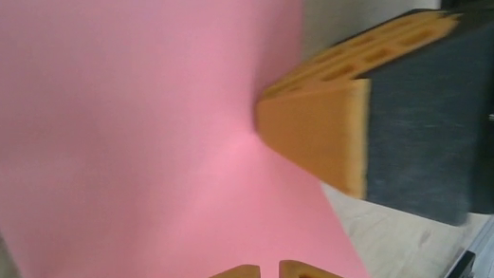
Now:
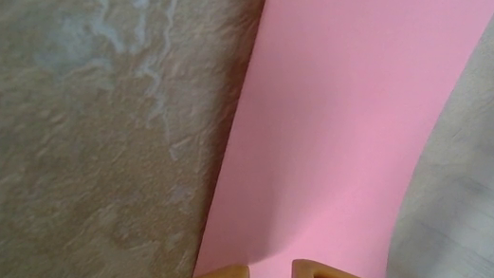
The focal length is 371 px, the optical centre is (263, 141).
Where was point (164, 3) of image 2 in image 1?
out of view
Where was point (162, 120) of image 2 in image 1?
out of view
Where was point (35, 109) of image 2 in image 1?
out of view
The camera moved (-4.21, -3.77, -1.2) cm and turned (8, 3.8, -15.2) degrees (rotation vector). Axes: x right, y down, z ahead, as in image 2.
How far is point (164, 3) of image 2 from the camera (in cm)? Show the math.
Match in image 1: out of view, so can't triangulate
Depth by eye ≈ 5.3 cm
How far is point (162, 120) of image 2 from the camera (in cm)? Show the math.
Match in image 1: out of view, so can't triangulate
Depth by eye ≈ 6.1 cm
